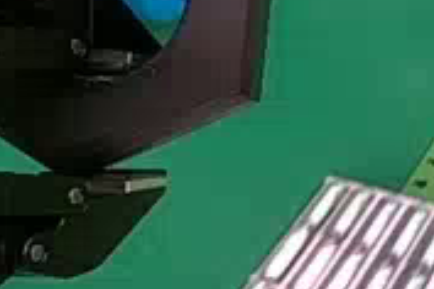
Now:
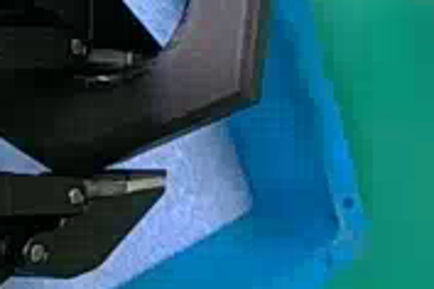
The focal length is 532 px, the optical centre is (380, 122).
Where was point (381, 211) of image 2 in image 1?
out of view
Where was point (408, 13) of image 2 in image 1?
out of view
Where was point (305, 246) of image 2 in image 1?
out of view
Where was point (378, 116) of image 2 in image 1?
out of view
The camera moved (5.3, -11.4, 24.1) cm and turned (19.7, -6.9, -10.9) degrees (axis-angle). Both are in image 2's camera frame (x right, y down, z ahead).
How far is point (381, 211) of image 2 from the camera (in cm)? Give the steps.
Match in image 1: out of view, so can't triangulate
Depth by eye ≈ 45.4 cm
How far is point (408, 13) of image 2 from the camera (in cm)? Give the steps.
Match in image 1: out of view, so can't triangulate
Depth by eye ≈ 46.0 cm
